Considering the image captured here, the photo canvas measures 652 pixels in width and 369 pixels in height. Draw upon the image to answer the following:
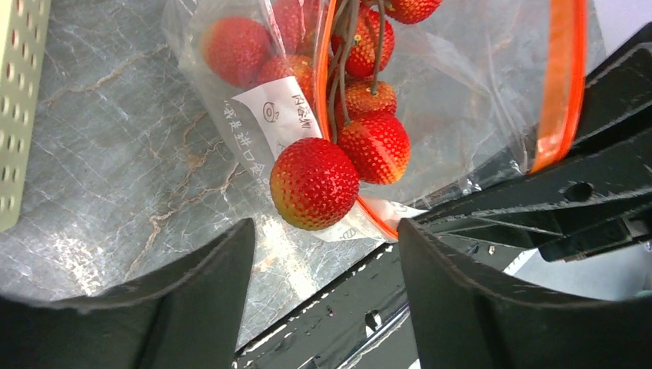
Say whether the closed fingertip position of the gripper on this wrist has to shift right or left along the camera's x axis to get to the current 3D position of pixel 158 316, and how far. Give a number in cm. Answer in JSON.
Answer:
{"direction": "left", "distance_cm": 3.2}

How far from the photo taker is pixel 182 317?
0.074 metres

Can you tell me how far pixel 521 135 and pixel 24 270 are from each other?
10.52 inches

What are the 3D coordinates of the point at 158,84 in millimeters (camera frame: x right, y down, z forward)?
(-114, -66, 217)

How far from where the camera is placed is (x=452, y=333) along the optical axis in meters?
0.084

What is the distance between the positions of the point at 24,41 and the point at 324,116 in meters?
0.143

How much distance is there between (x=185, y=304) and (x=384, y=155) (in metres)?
0.101

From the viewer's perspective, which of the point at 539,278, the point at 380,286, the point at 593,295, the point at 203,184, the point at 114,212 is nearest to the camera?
the point at 114,212

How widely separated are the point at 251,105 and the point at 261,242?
12.2cm

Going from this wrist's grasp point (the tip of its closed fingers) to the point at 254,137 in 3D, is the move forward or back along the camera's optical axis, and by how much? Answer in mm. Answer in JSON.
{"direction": "forward", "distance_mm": 21}

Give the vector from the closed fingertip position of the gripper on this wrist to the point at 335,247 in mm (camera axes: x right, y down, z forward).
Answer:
(6, 34, 131)

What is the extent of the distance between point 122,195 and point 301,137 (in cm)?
13.2

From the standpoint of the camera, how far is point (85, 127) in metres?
0.198

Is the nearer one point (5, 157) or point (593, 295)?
point (5, 157)

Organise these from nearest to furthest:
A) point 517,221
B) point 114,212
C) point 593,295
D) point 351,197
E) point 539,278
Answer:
point 351,197 < point 517,221 < point 114,212 < point 539,278 < point 593,295

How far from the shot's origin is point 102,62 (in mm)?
203

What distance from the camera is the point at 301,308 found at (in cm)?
26.6

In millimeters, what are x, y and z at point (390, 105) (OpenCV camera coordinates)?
(33, -45, 188)

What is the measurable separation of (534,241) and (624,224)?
0.042m

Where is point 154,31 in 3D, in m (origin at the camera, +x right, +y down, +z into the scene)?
(-0.116, -0.102, 0.217)

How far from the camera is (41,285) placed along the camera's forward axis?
0.188m

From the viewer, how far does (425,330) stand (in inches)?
4.20

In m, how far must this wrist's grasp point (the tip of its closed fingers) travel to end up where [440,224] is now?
0.058

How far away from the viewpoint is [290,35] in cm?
15.4

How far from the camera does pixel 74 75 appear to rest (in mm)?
196

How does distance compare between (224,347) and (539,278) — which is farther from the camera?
(539,278)
